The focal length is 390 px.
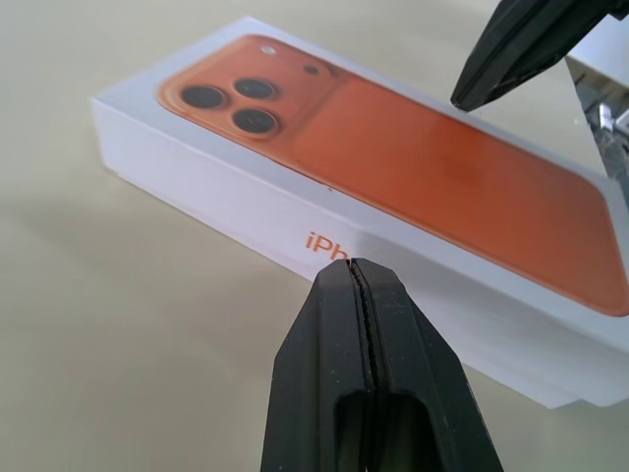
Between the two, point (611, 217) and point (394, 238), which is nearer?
point (394, 238)

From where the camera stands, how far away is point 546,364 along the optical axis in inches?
4.33

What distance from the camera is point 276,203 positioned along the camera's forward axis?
0.362 feet

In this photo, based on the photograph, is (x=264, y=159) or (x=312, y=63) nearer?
(x=264, y=159)

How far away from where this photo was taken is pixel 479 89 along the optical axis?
0.158 m

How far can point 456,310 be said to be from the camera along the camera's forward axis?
10.9 centimetres

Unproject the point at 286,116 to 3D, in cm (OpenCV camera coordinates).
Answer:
(-1.0, -4.1, 12.9)

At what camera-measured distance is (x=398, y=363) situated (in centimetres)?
6.0

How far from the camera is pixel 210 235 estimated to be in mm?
138

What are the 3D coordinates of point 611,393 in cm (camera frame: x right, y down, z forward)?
(8.4, 4.4, 10.9)

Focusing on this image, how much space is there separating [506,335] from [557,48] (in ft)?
0.359

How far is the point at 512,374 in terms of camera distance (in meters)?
0.120

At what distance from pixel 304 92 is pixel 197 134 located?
0.153 ft

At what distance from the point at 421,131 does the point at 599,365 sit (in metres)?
0.092

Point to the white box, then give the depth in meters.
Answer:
(294, 231), 0.116 meters

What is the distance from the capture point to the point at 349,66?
16.4cm

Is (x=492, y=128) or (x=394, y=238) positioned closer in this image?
(x=394, y=238)
